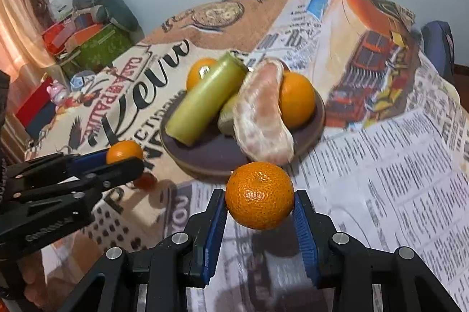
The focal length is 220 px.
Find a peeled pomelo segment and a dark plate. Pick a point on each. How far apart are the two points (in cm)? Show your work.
Peeled pomelo segment: at (261, 132), depth ≈ 18.7 cm
Dark plate: at (215, 155), depth ≈ 22.5 cm
Difference across the image ≈ 5.1 cm
Depth difference = 22.5 − 18.7 = 3.8 cm
Total distance = √(difference across the image² + depth difference²) = √(5.1² + 3.8²) = 6.4 cm
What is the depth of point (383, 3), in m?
0.39
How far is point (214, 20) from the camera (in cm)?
46.1
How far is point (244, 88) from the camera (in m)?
0.21
